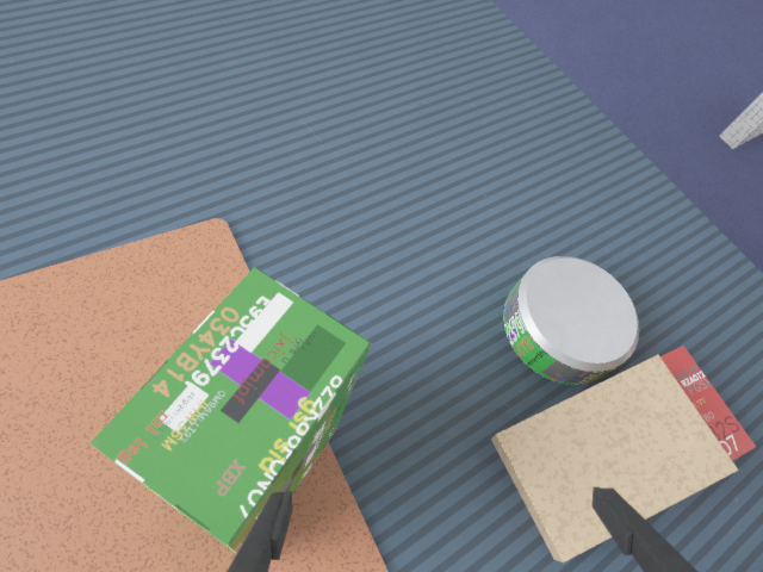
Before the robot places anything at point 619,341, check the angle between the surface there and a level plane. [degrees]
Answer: 0
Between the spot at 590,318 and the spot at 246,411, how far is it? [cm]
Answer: 25.1
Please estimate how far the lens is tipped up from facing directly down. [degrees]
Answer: 31
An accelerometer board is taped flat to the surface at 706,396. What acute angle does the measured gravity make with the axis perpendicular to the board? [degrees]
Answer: 0
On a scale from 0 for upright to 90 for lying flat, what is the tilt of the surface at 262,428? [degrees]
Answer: 90
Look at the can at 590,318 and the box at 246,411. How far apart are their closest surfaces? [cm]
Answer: 13.4
